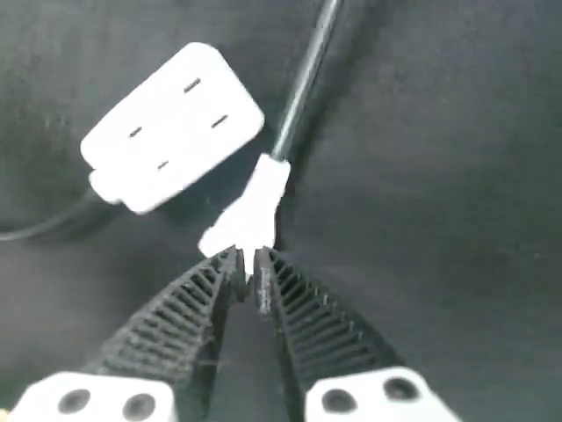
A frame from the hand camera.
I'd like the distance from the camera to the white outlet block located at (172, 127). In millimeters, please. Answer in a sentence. From the lens, the white outlet block located at (172, 127) is about 113 mm away.
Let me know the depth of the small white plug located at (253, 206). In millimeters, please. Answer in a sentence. The depth of the small white plug located at (253, 206) is 123 mm.
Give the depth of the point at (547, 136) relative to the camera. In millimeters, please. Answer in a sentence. The estimated depth of the point at (547, 136) from the camera is 120 mm.
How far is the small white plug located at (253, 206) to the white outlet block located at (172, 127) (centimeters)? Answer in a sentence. The white outlet block located at (172, 127) lies at a distance from the small white plug located at (253, 206) of about 3.3 cm.
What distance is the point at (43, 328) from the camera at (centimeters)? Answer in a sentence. Seen from the camera, the point at (43, 328) lies at a depth of 16.1 cm.
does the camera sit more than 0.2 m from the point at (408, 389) no
